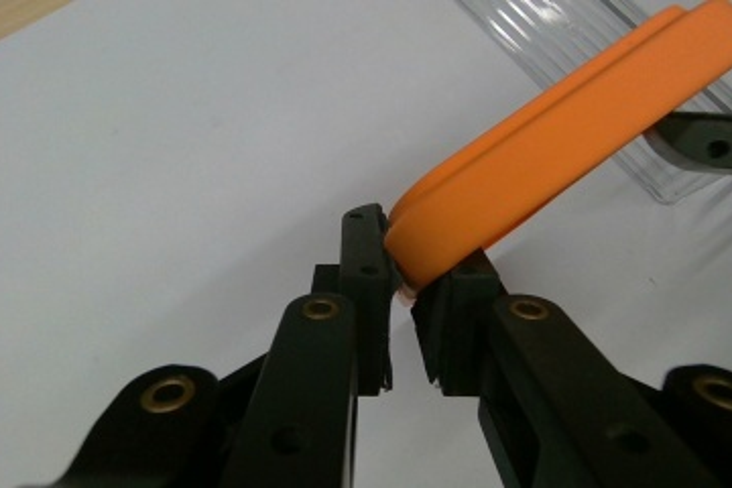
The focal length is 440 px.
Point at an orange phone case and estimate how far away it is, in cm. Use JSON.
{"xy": [495, 184], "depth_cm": 8.9}
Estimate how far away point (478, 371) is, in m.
0.086
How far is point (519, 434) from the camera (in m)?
0.070
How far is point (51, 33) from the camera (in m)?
0.298
